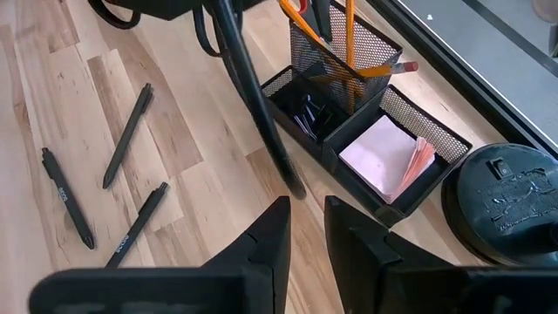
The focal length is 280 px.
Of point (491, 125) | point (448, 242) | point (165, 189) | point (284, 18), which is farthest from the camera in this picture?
point (284, 18)

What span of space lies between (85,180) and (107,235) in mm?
74

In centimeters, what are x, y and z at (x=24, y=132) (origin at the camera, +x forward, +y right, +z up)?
(34.7, -32.1, 3.2)

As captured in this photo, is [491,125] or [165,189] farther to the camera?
[491,125]

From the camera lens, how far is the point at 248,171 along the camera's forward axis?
31.9cm

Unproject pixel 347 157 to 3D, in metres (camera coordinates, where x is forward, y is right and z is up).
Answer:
(0.312, 0.069, 0.000)

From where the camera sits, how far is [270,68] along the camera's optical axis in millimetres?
378

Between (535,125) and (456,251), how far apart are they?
6.78 inches

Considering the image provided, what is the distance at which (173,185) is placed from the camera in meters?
0.314

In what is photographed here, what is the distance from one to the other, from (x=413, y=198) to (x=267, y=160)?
16.2cm

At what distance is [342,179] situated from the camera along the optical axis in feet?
1.015

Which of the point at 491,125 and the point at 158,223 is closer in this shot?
the point at 158,223

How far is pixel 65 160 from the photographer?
330 mm

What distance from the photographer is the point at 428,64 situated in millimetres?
375

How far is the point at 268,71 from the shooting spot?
0.377 metres

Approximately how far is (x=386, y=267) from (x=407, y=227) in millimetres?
259

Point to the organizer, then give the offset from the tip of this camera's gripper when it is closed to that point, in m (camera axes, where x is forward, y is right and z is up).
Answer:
(349, 114), offset (0.193, 0.058, 0.064)

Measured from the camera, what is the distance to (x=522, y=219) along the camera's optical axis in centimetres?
25.9
